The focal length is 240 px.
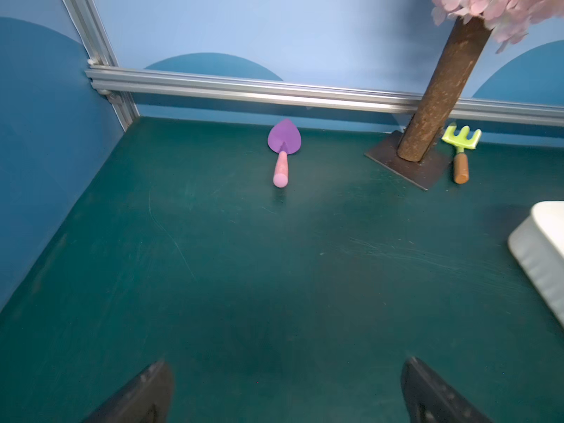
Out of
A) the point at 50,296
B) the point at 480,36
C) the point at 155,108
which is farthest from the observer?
the point at 155,108

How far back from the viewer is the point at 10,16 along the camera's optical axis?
337mm

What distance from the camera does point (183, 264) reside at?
1.044 ft

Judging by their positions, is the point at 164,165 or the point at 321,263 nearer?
the point at 321,263

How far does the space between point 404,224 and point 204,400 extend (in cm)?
34.6

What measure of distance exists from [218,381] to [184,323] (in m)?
0.07

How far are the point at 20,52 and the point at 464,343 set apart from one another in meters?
0.69

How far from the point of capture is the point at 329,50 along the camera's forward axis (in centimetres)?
47.2

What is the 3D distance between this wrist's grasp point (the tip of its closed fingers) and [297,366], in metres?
0.19

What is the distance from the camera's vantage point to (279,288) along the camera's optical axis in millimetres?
303

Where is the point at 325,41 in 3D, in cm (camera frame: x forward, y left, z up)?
(46.2, -8.4, 30.6)

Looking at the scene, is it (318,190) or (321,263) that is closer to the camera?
(321,263)

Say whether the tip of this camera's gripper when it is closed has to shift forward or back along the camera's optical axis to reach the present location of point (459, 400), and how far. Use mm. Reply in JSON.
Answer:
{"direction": "back", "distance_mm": 29}

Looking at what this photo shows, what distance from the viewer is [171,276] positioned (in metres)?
0.31

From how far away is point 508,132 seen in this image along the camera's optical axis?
533mm

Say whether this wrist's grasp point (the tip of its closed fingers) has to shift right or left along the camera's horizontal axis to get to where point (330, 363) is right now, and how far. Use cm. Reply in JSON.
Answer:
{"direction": "right", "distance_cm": 5.1}

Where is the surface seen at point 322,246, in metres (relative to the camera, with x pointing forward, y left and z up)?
(0.343, -0.060, -0.049)

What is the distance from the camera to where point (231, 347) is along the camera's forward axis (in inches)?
10.27

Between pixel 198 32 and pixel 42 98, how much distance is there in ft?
0.89

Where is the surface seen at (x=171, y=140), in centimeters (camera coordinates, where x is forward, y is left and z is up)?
(47.7, 21.6, 13.0)

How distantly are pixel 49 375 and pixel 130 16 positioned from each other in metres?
0.53

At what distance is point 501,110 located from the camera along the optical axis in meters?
0.49

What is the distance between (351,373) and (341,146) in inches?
14.85

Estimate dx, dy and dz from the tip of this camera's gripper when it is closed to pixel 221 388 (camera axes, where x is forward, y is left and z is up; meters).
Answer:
(0.144, 0.065, -0.115)

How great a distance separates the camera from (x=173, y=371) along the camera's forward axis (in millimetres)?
246

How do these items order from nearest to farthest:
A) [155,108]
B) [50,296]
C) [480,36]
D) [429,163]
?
[50,296], [480,36], [429,163], [155,108]

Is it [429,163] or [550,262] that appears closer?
[550,262]
